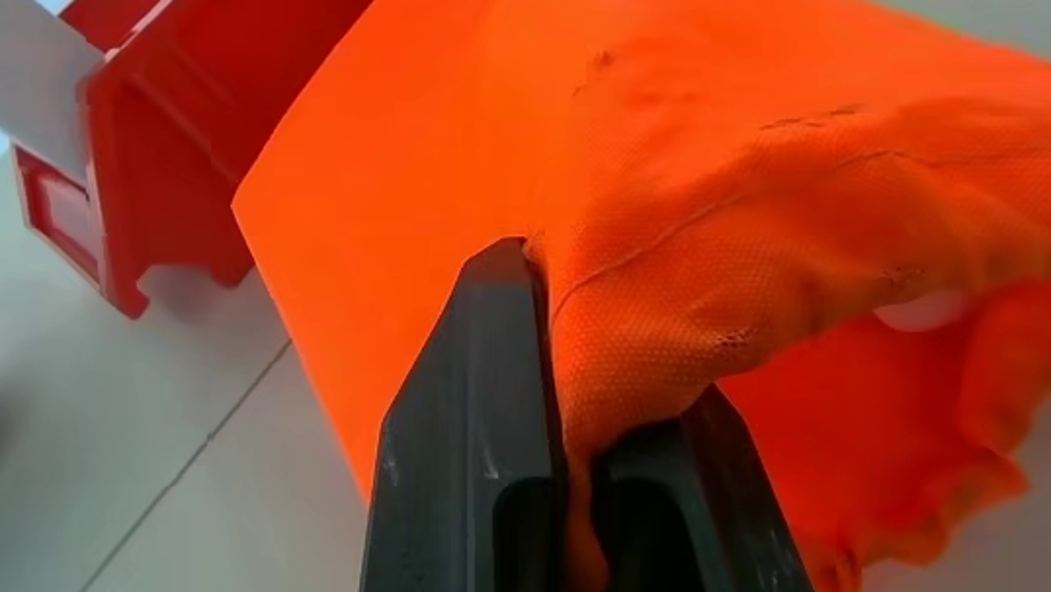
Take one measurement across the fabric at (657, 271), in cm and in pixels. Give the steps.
Physical size ≈ 15.8 cm
Edge pixels: (281, 122), (1028, 418)
Size in the image = √((1028 - 281)² + (418 - 122)²) = 804 px
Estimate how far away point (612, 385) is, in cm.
6.1
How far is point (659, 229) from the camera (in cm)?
6.6
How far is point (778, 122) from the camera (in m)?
0.07
